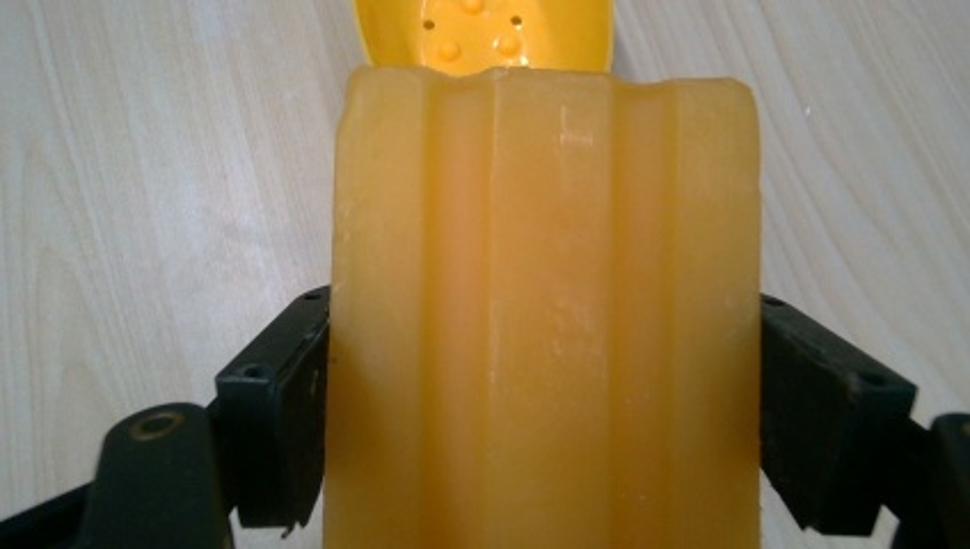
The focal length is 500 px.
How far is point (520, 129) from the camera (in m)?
0.073
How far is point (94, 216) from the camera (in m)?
0.187
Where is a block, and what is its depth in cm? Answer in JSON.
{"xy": [547, 309], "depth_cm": 7.3}
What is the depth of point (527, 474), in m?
0.072
